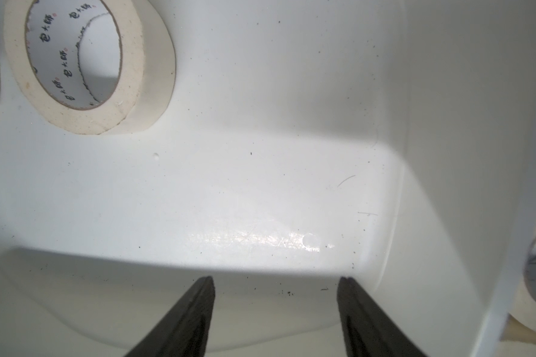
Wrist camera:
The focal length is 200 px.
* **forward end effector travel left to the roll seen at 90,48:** 15 cm
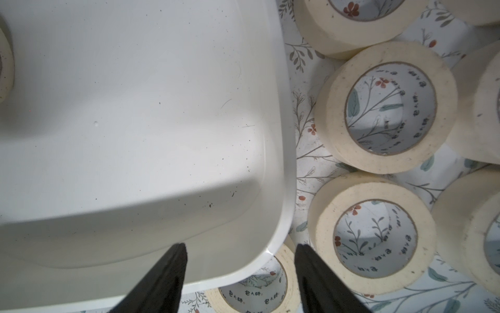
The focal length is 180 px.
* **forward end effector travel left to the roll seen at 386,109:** 14 cm
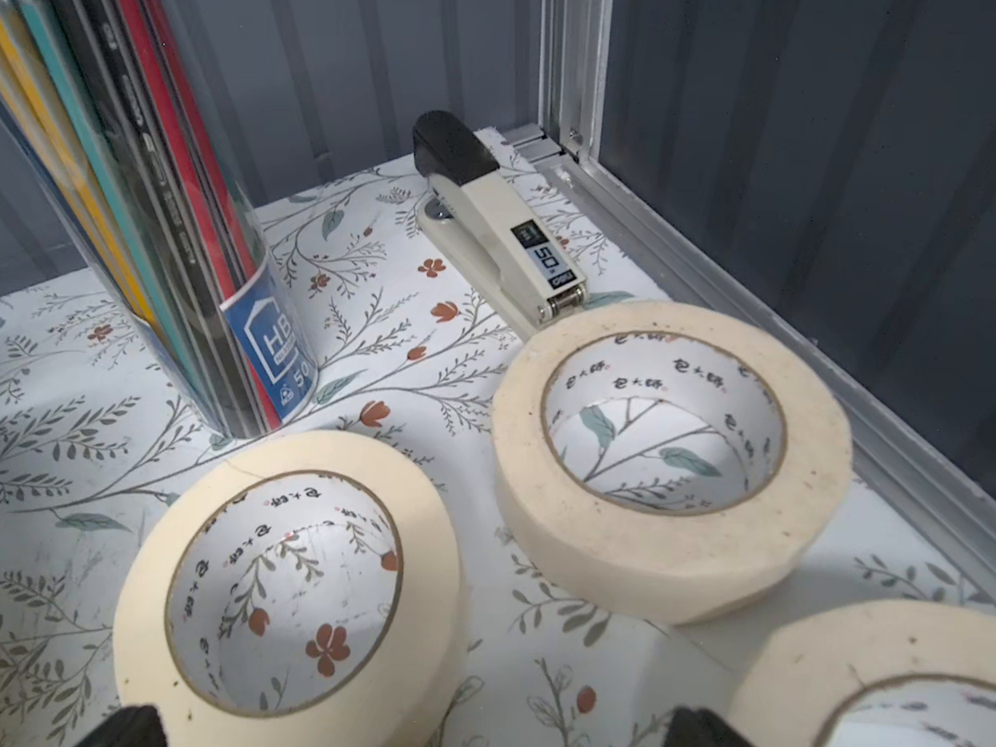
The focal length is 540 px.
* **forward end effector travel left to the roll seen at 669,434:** 15 cm
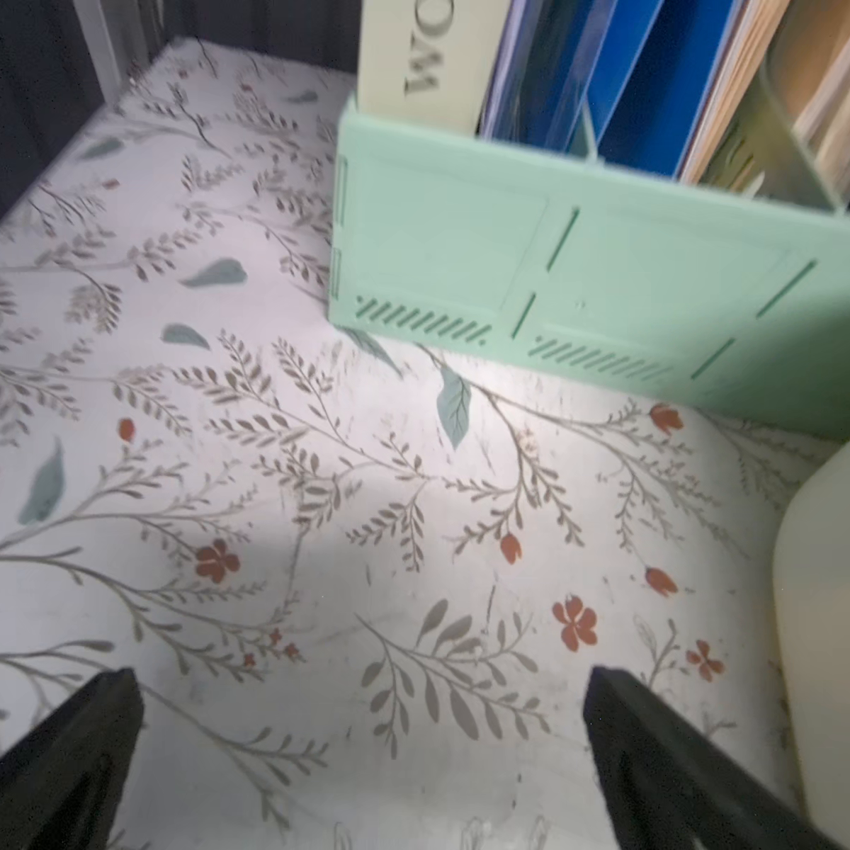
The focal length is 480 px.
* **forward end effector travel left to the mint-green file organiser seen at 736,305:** 11 cm
